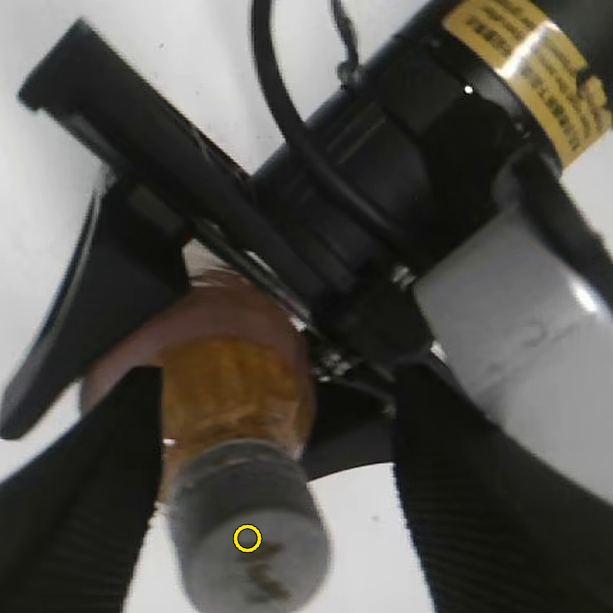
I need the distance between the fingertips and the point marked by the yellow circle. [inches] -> About 0.9 in.
